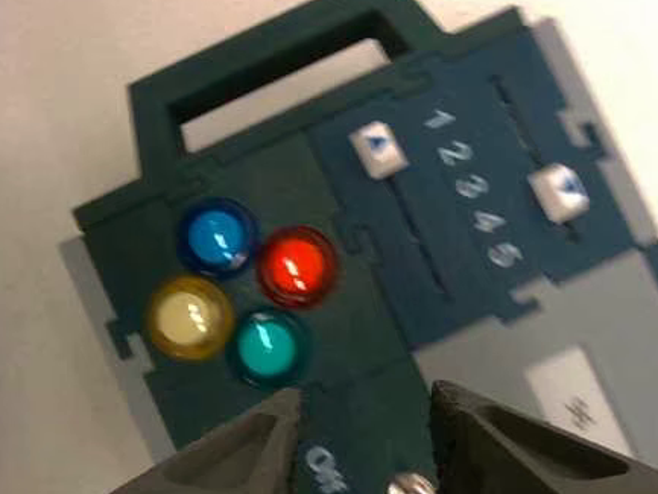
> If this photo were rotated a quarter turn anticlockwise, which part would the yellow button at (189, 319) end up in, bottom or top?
Bottom
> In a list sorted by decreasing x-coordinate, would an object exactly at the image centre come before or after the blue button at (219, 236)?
Before
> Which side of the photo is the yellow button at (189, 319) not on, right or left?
Right
